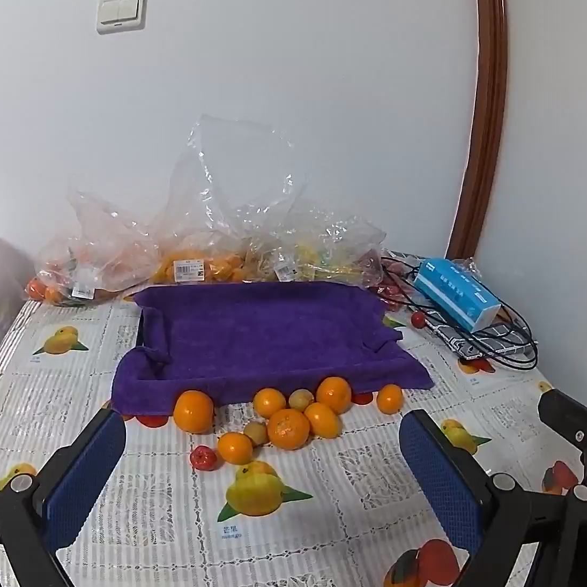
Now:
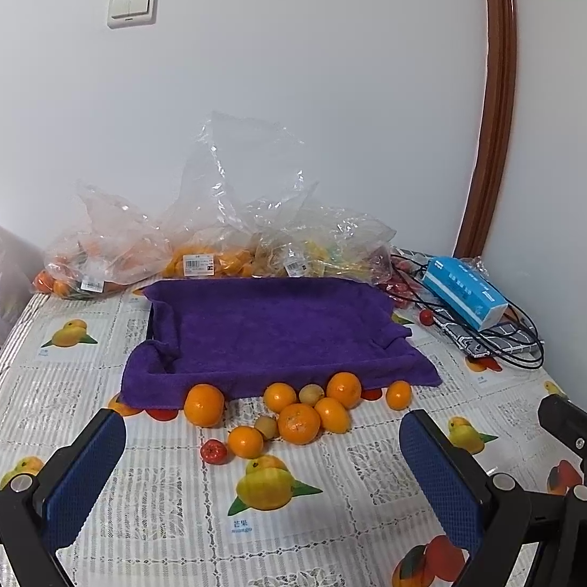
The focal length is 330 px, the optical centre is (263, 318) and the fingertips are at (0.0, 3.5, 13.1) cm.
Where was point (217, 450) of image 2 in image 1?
[206, 457]
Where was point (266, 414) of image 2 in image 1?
[255, 420]
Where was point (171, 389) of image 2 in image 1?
[161, 395]
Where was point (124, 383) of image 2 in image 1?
[114, 390]
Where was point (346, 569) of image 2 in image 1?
[336, 574]
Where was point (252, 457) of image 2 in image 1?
[242, 463]
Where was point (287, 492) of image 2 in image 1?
[276, 498]
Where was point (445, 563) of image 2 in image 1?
[438, 567]
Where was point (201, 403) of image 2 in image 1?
[191, 410]
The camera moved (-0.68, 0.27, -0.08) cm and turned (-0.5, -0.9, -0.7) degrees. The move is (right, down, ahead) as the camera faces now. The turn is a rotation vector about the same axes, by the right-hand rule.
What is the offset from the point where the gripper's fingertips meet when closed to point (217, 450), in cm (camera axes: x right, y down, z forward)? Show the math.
Same point in image 1: (206, 457)
Lens distortion: small
With the camera's turn undone = (206, 457) rotated by (0.5, 0.9, 0.7) degrees = (210, 453)
Shift in x = 210 - 217 = -7 px, too small to triangulate
Depth by eye ≈ 28.6 cm
Right of the camera ≈ -4.2 cm
Down from the camera ≈ 12.3 cm
From the fingertips = (right, down, depth) - fingertips = (-4.2, 12.3, 28.6) - (0.0, 3.5, 13.1) = (-4.2, 8.8, 15.5) cm
Would the fingertips close on that exact spot? no
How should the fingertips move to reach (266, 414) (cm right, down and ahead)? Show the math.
Same point in image 1: (255, 420)
Lens distortion: small
With the camera's turn undone = (255, 420) rotated by (0.5, 0.9, 0.7) degrees = (259, 417)
Shift in x = 259 - 266 = -7 px, too small to triangulate
Depth by eye ≈ 35.1 cm
Right of the camera ≈ 0.3 cm
Down from the camera ≈ 10.6 cm
From the fingertips = (right, down, depth) - fingertips = (0.3, 10.6, 35.1) - (0.0, 3.5, 13.1) = (0.3, 7.1, 22.0) cm
Would the fingertips close on that exact spot? no
